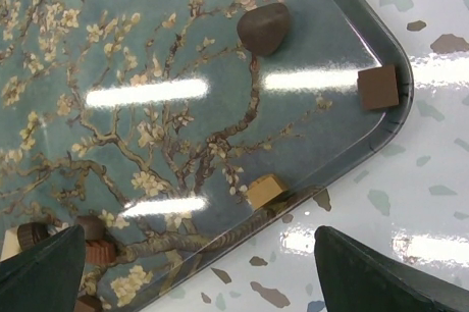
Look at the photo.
1. Is the chocolate @ (x=263, y=28)'s width bigger than 0.8 inches? (yes/no)
yes
2. From this vantage point, how far off is the tray in inches? Reply in plain English.
The tray is at a depth of 12.7 inches.
